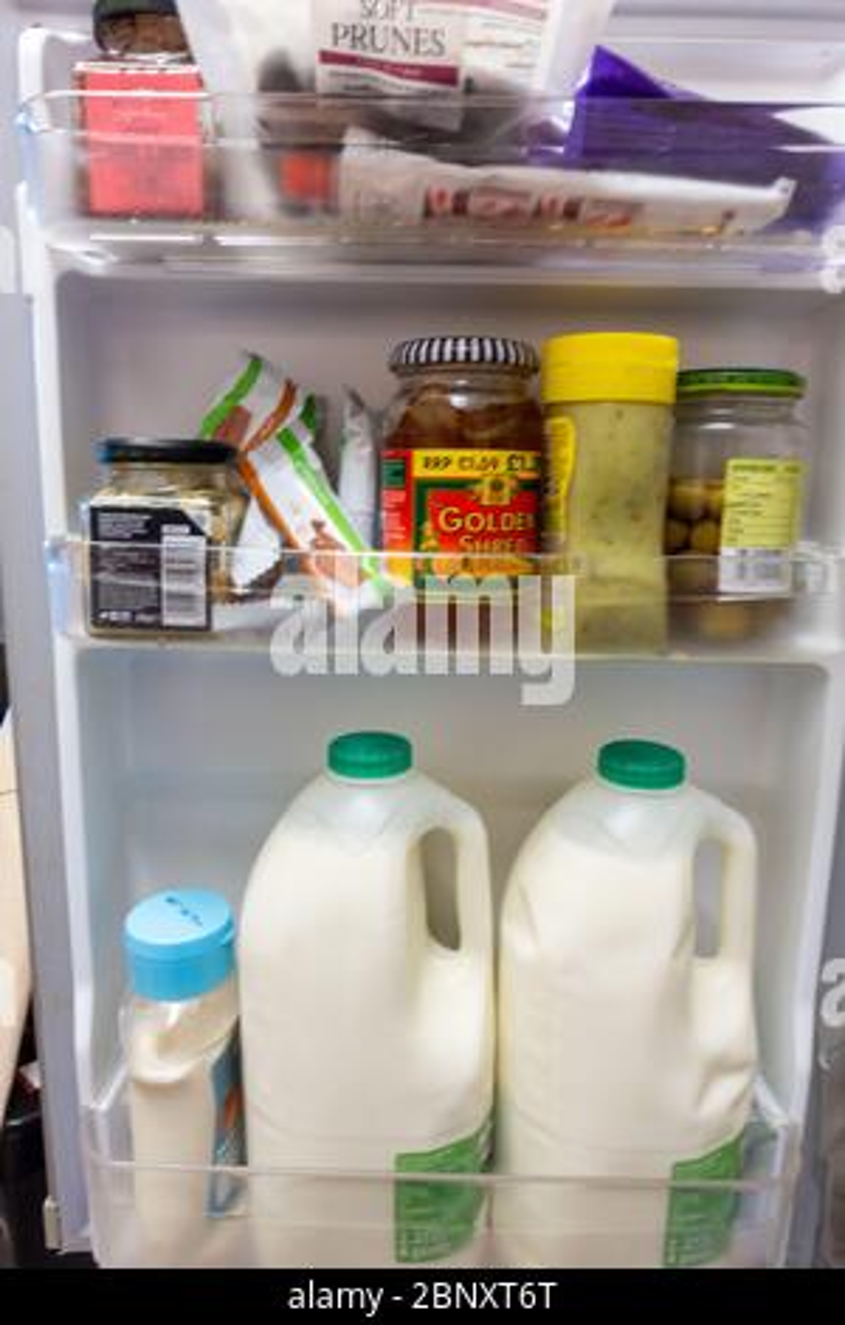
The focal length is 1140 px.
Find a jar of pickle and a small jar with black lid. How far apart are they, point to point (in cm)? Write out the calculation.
Jar of pickle: pixel (736, 497), depth ≈ 55.5 cm
Small jar with black lid: pixel (161, 534), depth ≈ 54.6 cm
Gap in the image plane ≈ 27.9 cm
Depth gap = 55.5 − 54.6 = 0.9 cm
Total distance = √(gap in the image plane² + depth gap²) = √(27.9² + 0.9²) = 27.9 cm
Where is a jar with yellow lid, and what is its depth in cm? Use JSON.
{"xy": [609, 480], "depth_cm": 55.7}
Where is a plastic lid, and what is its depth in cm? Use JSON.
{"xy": [466, 353], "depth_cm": 56.1}
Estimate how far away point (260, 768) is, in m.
0.702
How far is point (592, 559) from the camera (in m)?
0.561
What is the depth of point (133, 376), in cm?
65.3
